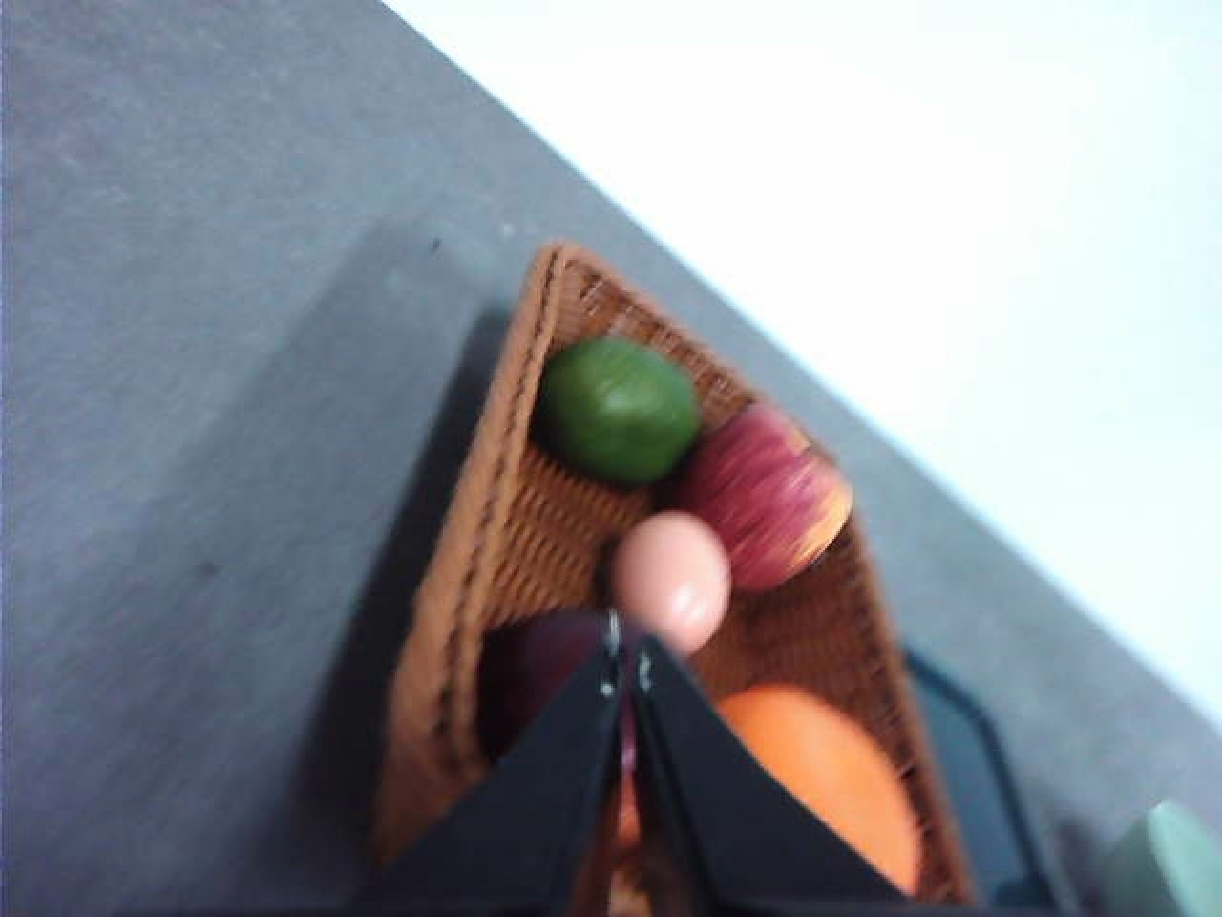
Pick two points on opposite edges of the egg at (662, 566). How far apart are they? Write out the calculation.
Actual span ≈ 4.5 cm
Edge pixels: (623, 538), (725, 612)
Apparent span = sqrt((725 - 623)^2 + (612 - 538)^2) = 126 px
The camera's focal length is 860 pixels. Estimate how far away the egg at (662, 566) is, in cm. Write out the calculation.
Distance from the camera = focal length * actual span / apparent span = 860 * 4.5 / 126 = 30.7 cm
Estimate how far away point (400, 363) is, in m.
0.340
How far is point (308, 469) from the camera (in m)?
0.272
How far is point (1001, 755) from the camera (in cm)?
50.7
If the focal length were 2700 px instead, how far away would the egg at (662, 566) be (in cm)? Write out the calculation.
Distance from the camera = focal length * actual span / apparent span = 2700 * 4.5 / 126 = 96.4 cm
